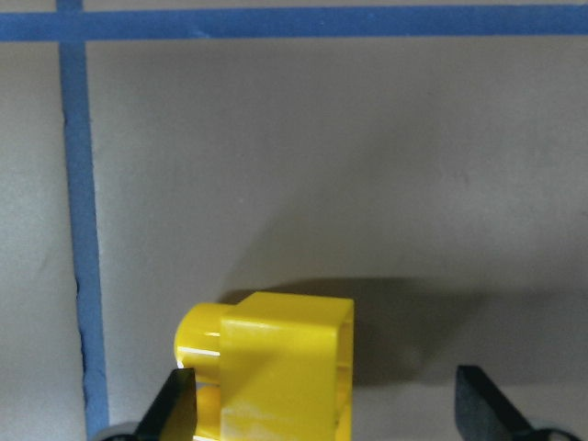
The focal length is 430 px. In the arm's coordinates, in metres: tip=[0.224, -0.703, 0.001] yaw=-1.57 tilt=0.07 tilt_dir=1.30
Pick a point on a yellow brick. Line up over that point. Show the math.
Yellow brick: at (276, 368)
Going straight down, the gripper lands at: (329, 375)
Gap right in the image ≈ -0.016 m
Gap up in the image ≈ 0.016 m
Image right, in the arm's axes = (cos(yaw), sin(yaw)) = (cos(-1.57), sin(-1.57)) = (0.001, -1.000)
Image up, in the arm's axes = (-sin(yaw), cos(yaw)) = (1.000, 0.001)
Move = gap right × image right + gap up × image up = -0.016 × (0.001, -1.000) + 0.016 × (1.000, 0.001) = (0.016, 0.016) m
Goal = tip + move = (0.224, -0.703) + (0.016, 0.016) = (0.240, -0.687) m
Length of the move = √(0.016² + 0.016²) = 0.023 m
Lined up before the move (within 0.02 m)? 0.023 ≥ 0.02, so no
